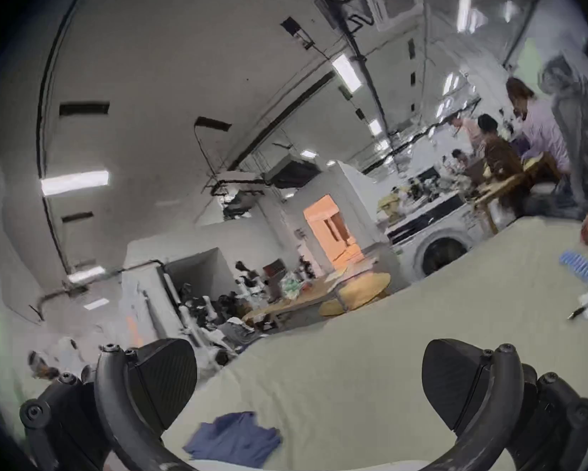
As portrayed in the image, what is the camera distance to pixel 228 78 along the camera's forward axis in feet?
11.703

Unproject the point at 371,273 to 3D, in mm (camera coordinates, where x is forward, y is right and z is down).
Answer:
(3854, 1561, 759)

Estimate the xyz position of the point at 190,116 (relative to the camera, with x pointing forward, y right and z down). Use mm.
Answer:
(4065, -2587, -2927)

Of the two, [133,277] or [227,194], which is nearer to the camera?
[133,277]

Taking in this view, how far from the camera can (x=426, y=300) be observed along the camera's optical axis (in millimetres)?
688

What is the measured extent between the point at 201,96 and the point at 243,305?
5.196 m

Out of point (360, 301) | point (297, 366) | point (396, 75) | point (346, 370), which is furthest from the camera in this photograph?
point (396, 75)

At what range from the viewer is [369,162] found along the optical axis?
8.298 m

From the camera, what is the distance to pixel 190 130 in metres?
4.469

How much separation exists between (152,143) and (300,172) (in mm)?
4267

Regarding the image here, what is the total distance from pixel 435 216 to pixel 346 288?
4.463ft

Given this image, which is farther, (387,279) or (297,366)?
(387,279)

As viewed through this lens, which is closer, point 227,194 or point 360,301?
point 360,301

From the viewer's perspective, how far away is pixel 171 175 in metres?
5.488

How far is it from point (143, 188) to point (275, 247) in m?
4.724

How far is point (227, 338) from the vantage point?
2.087m

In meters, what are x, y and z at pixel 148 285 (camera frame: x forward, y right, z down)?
(3.431, -3.045, 1.002)

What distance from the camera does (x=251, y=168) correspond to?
644.6cm

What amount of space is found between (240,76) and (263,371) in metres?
5.298

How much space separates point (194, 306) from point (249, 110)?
5005 millimetres

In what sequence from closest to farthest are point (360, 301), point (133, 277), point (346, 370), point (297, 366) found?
1. point (346, 370)
2. point (297, 366)
3. point (360, 301)
4. point (133, 277)

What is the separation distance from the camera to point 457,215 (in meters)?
0.979

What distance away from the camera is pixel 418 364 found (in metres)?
0.399
